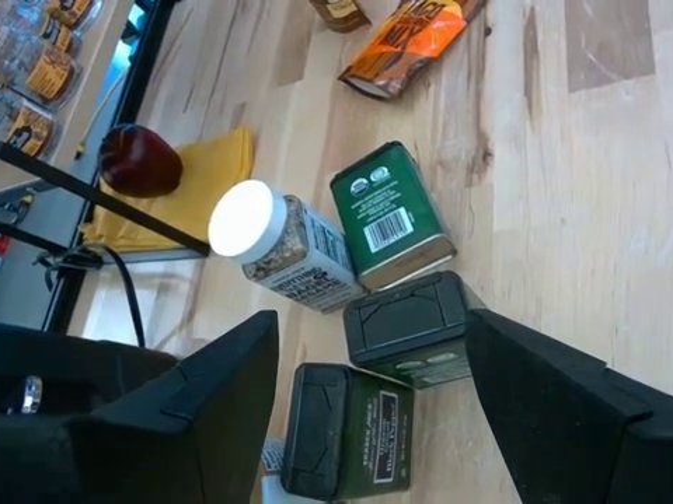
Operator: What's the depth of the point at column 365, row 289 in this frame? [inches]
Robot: The range from the camera to the point at column 365, row 289 is 11.6 in.
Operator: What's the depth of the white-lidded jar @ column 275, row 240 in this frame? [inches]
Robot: The range from the camera to the white-lidded jar @ column 275, row 240 is 9.3 in.
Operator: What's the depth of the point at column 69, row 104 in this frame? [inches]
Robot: The range from the camera to the point at column 69, row 104 is 12.4 in.
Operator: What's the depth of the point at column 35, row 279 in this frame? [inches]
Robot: The range from the camera to the point at column 35, row 279 is 88.8 in.
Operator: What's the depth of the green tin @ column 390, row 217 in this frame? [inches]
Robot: The range from the camera to the green tin @ column 390, row 217 is 11.0 in.
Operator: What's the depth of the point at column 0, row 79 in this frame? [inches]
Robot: The range from the camera to the point at column 0, row 79 is 11.4 in.
